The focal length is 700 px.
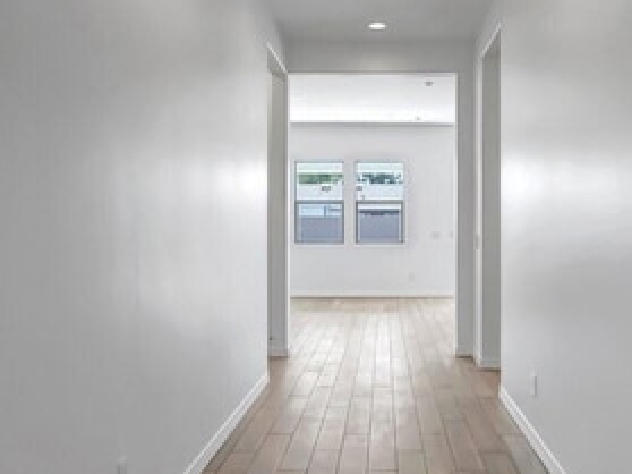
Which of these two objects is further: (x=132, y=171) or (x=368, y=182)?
(x=368, y=182)

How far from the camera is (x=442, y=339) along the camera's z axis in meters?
6.96

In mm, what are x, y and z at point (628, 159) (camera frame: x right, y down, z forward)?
(986, -243, 2099)

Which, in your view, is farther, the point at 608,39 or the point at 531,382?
the point at 531,382

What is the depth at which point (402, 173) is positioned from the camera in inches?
422

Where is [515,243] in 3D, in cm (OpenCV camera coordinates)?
(119, 4, 401)

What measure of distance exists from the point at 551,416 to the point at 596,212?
117 centimetres

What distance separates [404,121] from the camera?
1041 centimetres

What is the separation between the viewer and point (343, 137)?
10.8 m

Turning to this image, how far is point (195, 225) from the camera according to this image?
3150 mm

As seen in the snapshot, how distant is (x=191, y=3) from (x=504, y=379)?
2970mm

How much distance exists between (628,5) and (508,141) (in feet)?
7.01

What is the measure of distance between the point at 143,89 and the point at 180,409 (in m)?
1.29

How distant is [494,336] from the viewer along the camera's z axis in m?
5.49

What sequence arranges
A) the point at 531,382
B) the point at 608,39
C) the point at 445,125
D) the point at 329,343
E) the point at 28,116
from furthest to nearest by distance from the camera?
the point at 445,125 > the point at 329,343 > the point at 531,382 > the point at 608,39 > the point at 28,116

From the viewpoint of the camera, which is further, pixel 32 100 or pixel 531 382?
pixel 531 382

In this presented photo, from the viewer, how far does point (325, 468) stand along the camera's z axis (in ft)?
10.8

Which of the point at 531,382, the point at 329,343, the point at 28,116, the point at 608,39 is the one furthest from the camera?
the point at 329,343

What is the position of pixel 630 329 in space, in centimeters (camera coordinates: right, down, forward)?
(98, 29, 208)

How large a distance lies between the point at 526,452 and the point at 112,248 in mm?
2345

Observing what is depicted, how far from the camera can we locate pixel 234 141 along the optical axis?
13.2ft

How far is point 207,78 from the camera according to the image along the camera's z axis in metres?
3.37

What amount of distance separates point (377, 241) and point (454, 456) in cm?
748
